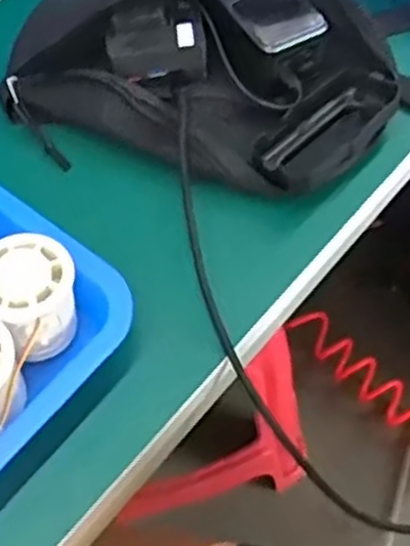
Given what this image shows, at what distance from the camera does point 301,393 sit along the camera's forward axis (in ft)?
3.800

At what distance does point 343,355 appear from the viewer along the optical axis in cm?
122.6

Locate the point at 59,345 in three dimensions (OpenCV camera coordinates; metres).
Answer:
(-0.087, 0.043, 0.473)

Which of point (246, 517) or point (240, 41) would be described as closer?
point (240, 41)

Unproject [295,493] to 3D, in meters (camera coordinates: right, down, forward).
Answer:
(0.120, 0.294, 1.094)

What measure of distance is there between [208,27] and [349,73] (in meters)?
0.108

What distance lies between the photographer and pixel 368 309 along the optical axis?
122.0 centimetres

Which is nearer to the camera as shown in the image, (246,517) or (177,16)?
(177,16)

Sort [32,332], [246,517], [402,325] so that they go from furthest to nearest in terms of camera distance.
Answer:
[402,325]
[246,517]
[32,332]

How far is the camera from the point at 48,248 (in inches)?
17.90

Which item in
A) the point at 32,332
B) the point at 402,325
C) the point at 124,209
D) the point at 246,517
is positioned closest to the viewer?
the point at 32,332

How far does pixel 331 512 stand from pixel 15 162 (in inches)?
28.35

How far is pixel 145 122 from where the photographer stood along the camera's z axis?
0.552 metres

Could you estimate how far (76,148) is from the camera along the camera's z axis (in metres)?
0.558

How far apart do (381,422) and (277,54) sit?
73.7 centimetres

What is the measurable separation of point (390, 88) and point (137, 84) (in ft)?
0.581

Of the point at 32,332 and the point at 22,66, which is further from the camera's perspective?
the point at 22,66

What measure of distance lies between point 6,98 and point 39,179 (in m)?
0.074

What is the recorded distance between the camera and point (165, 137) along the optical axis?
0.545m

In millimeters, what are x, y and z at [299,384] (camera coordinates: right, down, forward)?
(139, 164, 1197)

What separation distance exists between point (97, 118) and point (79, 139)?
0.80 inches

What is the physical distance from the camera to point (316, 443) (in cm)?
111.7

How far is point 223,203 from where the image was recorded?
21.51 inches
